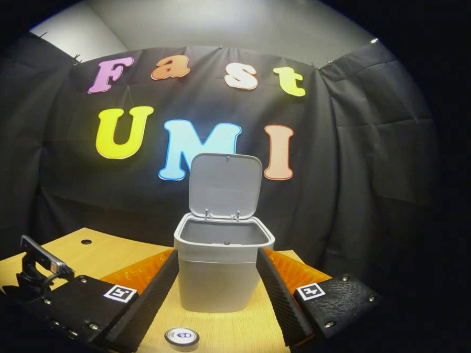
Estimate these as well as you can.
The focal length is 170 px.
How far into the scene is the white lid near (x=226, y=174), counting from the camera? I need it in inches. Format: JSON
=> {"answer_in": 16.9}
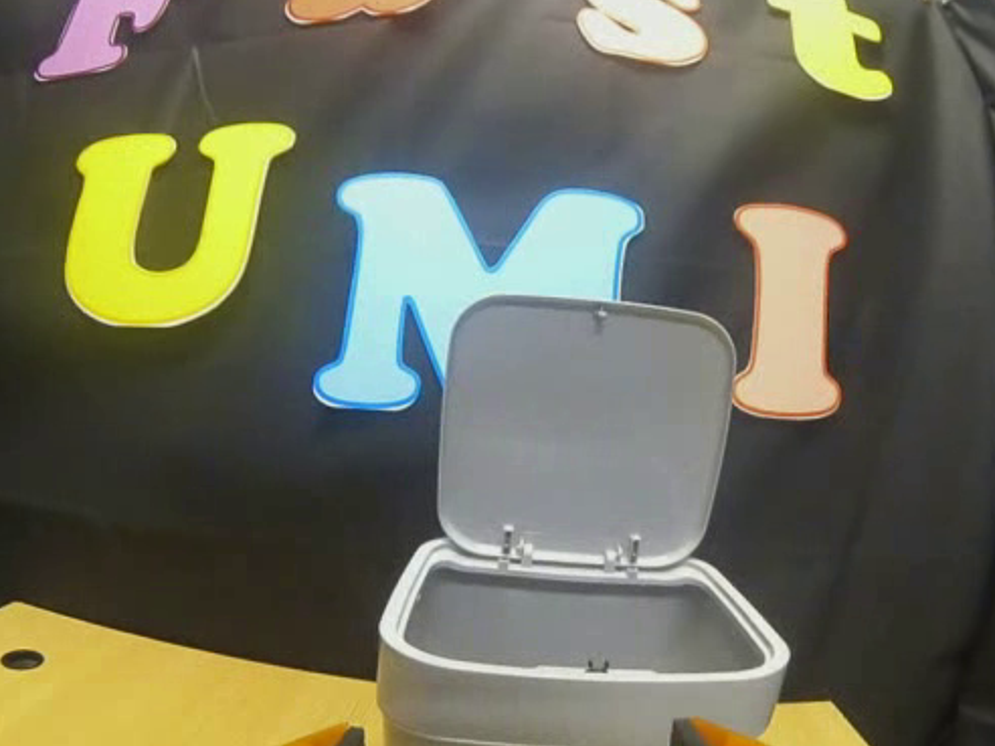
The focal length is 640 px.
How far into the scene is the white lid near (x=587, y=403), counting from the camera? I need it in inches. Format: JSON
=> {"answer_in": 16.1}
